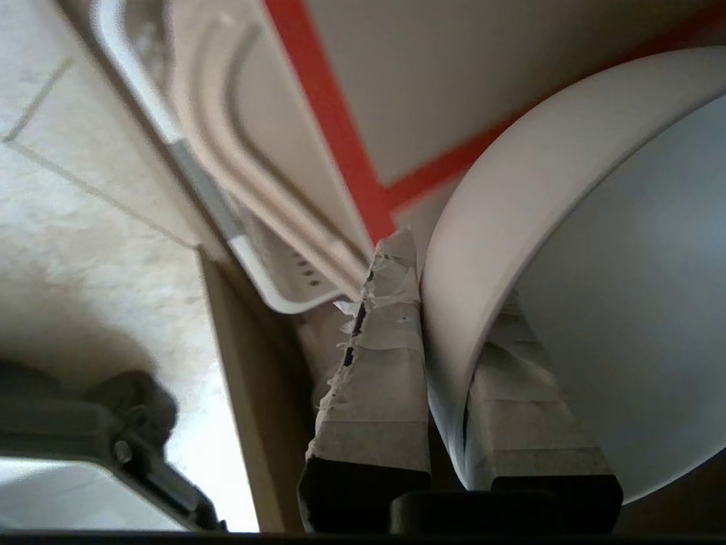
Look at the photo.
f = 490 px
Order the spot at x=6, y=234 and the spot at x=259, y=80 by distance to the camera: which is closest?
The spot at x=259, y=80
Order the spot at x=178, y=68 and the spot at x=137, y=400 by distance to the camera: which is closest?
The spot at x=178, y=68
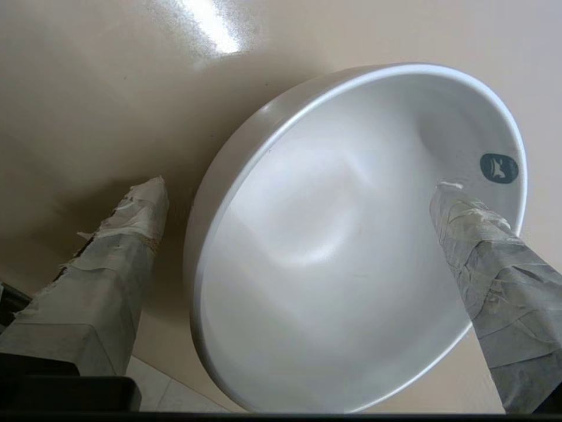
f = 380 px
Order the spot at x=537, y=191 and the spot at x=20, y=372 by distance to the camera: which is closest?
The spot at x=20, y=372
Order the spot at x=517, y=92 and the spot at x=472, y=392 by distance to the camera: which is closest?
The spot at x=517, y=92
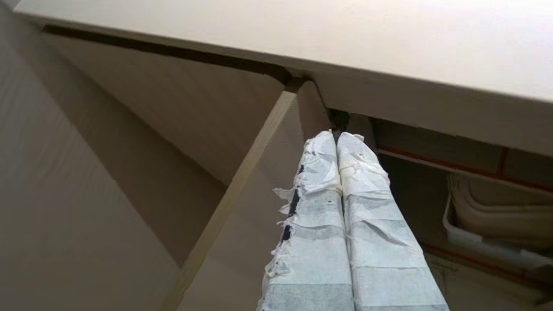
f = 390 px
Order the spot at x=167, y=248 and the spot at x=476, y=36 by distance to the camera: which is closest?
The spot at x=476, y=36
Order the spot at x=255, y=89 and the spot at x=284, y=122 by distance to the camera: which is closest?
The spot at x=284, y=122
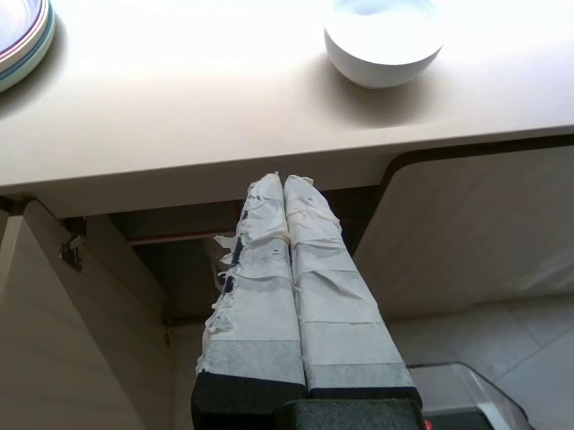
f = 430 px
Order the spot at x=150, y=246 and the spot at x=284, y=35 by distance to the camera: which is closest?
The spot at x=284, y=35
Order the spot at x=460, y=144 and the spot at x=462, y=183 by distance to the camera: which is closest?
The spot at x=460, y=144
